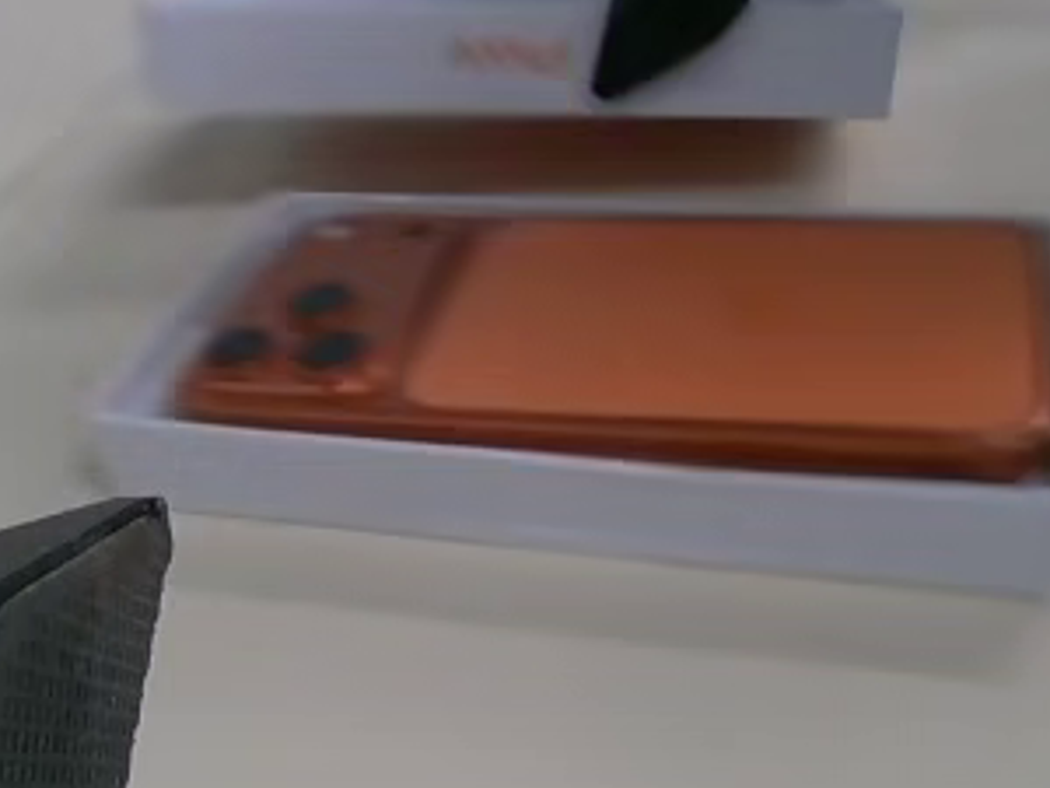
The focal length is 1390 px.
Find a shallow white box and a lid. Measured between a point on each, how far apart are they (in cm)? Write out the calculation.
Shallow white box: pixel (582, 506), depth ~ 22.9 cm
Lid: pixel (512, 40), depth ~ 32.1 cm
Gap across the image ~ 10.3 cm
Depth gap = 32.1 - 22.9 = 9.2 cm
Total distance = sqrt(gap across the image**2 + depth gap**2) = sqrt(10.3**2 + 9.2**2) = 13.8 cm
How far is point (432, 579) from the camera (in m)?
0.233
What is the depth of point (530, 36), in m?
0.320
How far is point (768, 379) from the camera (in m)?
0.231
